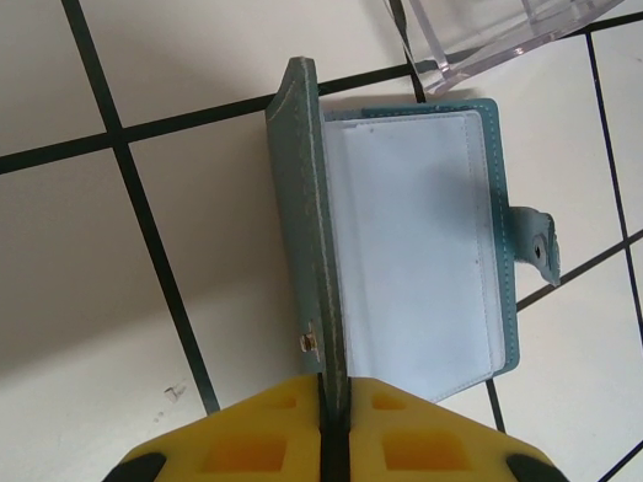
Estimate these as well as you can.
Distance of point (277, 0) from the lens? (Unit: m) 0.143 m.
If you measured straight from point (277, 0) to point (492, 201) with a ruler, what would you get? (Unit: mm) 106 mm.
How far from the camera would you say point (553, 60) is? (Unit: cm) 19.8 cm.
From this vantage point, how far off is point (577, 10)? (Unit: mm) 202 mm.
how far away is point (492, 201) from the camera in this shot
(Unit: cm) 18.5 cm.
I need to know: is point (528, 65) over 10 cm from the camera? Yes.
